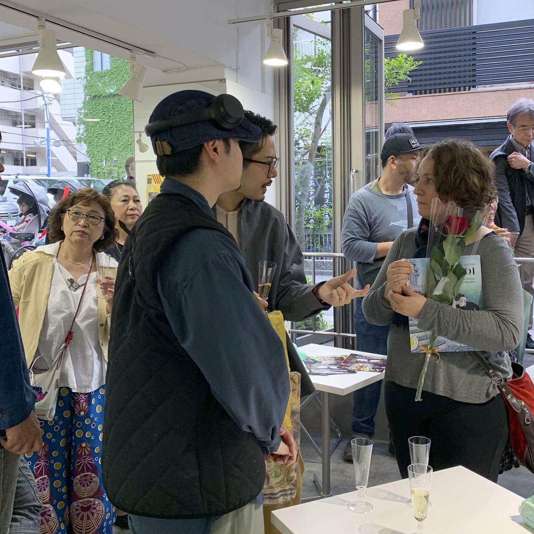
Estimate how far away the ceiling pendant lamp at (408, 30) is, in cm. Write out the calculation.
Edge pixels: (405, 9), (415, 50)
True size ≈ 26.4 cm
Size in the image = sqrt((415 - 405)^2 + (50 - 9)^2) = 42 px
Focal length ≈ 630 px
Depth = focal length * true size / size in the image = 630 * 26.4 / 42 = 396.0 cm
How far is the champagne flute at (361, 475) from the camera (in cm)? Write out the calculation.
Edge pixels: (361, 437), (360, 513)
True size ≈ 19.2 cm
Size in the image = sqrt((361 - 360)^2 + (513 - 437)^2) = 76 px
Depth = focal length * true size / size in the image = 630 * 19.2 / 76 = 159.2 cm
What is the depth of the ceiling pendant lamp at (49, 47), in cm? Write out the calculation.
Edge pixels: (42, 19), (35, 75)
True size ≈ 33.0 cm
Size in the image = sqrt((42 - 35)^2 + (75 - 19)^2) = 56 px
Depth = focal length * true size / size in the image = 630 * 33.0 / 56 = 371.2 cm
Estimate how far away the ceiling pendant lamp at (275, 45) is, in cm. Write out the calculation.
Edge pixels: (275, 28), (275, 66)
True size ≈ 27.3 cm
Size in the image = 66 - 28 = 38 px
Depth = focal length * true size / size in the image = 630 * 27.3 / 38 = 452.6 cm
